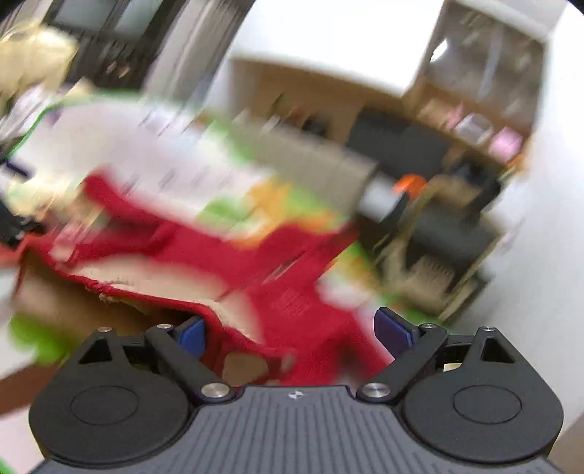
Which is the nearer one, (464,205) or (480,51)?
(464,205)

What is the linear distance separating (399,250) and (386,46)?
1.302 meters

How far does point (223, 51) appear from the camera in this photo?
2.371 metres

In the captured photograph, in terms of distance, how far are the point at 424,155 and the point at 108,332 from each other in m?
1.961

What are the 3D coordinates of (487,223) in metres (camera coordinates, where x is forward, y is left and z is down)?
(1.003, -0.866, -0.112)

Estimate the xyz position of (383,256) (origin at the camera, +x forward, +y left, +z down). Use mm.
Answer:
(1186, -397, 36)

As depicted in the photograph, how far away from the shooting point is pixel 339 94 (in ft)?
6.274

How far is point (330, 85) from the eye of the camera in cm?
192.6

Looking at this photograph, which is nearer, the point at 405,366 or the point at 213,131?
the point at 405,366

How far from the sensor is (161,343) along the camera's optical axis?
76 millimetres

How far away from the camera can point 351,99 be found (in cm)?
187.9

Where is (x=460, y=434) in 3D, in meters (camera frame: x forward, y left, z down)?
(0.037, -0.033, 0.036)

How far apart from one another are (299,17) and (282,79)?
66.2 centimetres

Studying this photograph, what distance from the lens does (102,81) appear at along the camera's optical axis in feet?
5.584

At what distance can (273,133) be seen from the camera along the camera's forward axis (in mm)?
1603

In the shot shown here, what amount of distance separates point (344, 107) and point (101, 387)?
223.6 cm

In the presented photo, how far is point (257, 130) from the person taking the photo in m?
1.625

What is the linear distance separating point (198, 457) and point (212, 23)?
10.858ft

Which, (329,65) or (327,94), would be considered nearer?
(329,65)

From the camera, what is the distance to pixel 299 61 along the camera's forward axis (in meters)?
1.746

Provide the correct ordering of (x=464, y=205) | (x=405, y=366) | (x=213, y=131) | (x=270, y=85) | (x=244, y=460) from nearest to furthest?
(x=244, y=460) < (x=405, y=366) < (x=213, y=131) < (x=464, y=205) < (x=270, y=85)

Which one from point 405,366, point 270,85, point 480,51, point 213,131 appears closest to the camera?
point 405,366

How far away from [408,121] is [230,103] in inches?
50.70
